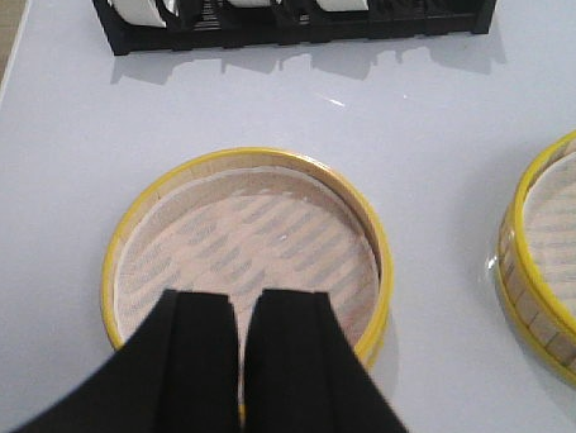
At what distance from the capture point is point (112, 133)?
0.626 metres

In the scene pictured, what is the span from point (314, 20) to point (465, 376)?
14.96 inches

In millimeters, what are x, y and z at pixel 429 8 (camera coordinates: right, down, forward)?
(145, -214, 646)

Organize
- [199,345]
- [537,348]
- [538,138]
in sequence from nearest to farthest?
1. [199,345]
2. [537,348]
3. [538,138]

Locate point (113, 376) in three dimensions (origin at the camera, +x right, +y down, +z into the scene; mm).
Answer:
(-23, 21, 83)

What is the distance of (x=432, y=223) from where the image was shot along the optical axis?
0.550m

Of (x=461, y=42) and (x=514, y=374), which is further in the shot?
(x=461, y=42)

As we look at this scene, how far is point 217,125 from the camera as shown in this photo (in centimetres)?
62.2

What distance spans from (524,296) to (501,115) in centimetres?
20.8

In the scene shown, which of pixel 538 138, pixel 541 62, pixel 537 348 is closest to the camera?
pixel 537 348

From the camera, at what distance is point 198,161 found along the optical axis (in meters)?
0.527

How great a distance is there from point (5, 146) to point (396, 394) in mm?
450

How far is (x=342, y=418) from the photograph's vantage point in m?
0.081

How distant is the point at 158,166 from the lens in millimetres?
602

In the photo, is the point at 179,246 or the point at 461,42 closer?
the point at 179,246

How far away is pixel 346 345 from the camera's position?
0.099 m

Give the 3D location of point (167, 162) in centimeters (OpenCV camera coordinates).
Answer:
(-11.9, -5.3, 60.4)

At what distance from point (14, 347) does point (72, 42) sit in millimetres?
360

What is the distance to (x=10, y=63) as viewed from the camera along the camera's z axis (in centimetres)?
68.5

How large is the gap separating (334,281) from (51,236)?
26.9cm

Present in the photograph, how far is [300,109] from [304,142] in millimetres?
41

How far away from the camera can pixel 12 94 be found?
661 mm

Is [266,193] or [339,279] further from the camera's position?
[266,193]
